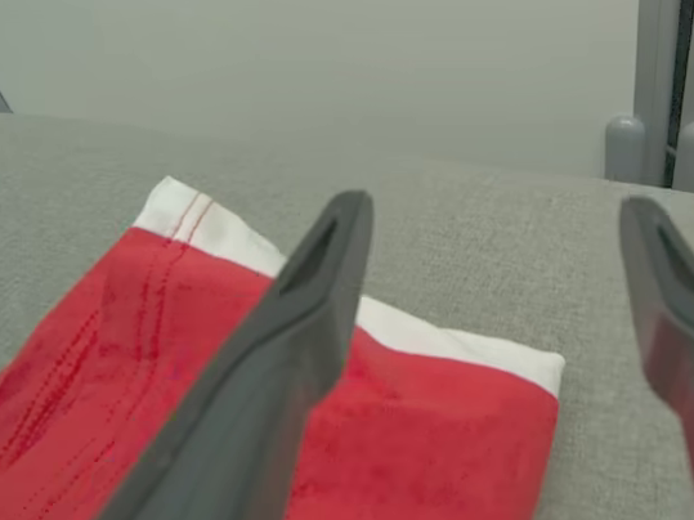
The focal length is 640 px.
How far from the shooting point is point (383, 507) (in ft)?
0.560

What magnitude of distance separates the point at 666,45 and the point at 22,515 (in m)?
0.535

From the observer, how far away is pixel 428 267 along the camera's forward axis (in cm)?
29.9

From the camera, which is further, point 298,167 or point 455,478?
point 298,167

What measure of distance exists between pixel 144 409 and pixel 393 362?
7.1 cm

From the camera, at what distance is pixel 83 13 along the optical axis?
0.855 m

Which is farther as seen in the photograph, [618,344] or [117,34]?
[117,34]

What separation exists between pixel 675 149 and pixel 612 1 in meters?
0.168

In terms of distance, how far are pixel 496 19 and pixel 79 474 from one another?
1.654 feet

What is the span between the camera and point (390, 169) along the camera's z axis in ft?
1.247

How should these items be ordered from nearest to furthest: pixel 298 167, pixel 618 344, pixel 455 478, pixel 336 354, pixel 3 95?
pixel 336 354
pixel 455 478
pixel 618 344
pixel 298 167
pixel 3 95

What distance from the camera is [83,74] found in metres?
0.946

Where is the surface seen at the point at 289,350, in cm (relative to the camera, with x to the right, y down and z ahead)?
(-0.6, 1.1, 8.1)

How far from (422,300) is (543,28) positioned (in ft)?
1.229

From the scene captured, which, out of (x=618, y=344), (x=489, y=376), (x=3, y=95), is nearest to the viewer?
(x=489, y=376)

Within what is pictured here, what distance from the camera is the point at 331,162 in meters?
0.400

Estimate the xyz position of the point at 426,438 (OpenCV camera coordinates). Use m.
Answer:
(0.022, 0.048, 0.176)

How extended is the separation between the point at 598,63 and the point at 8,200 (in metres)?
0.461

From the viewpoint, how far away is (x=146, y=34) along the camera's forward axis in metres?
0.823

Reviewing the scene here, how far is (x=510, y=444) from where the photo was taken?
181 mm

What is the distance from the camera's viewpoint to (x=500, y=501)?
17.3 centimetres

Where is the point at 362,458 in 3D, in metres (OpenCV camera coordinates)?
(0.005, 0.051, 0.176)

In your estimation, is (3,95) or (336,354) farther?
(3,95)
